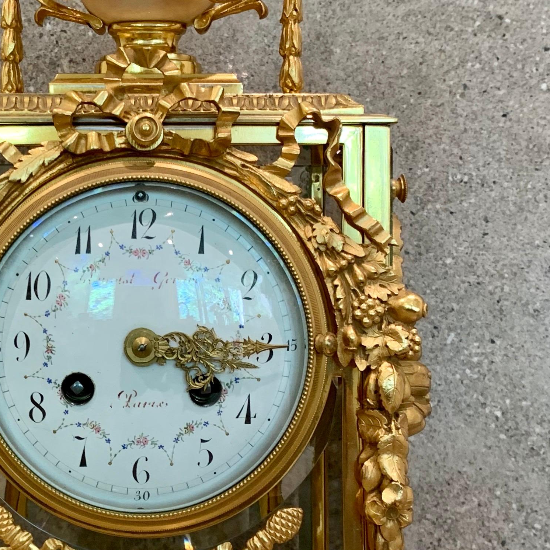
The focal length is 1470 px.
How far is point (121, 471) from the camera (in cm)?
47.2
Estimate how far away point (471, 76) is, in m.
0.629
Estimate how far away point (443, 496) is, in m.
0.624
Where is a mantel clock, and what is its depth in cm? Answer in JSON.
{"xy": [146, 535], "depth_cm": 47.6}
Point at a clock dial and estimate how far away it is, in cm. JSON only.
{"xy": [93, 371], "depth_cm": 47.2}
